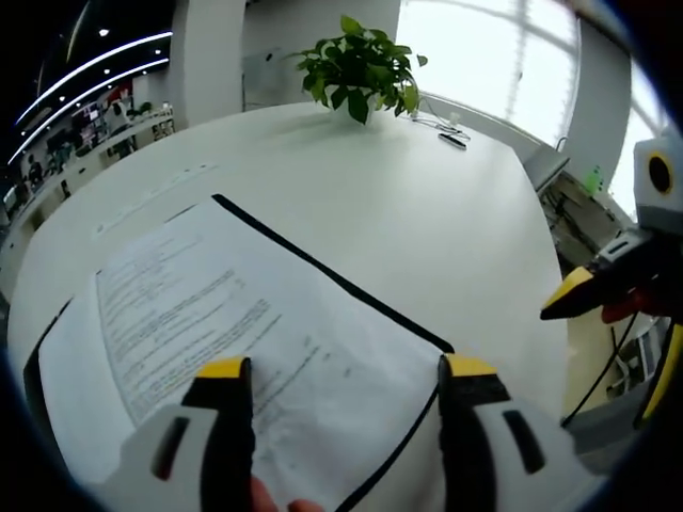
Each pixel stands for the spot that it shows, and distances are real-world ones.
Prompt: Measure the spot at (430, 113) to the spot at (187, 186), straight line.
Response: Approximately 2.181 m.

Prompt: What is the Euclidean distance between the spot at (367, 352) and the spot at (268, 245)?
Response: Approximately 0.123 m.

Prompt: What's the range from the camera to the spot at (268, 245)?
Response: Approximately 0.190 m.

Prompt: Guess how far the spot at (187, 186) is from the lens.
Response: Approximately 0.281 m.

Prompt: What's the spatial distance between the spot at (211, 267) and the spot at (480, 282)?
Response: Approximately 0.249 m.

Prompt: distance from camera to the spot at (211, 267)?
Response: Approximately 0.165 m.

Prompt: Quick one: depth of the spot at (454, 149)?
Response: Approximately 0.571 m.

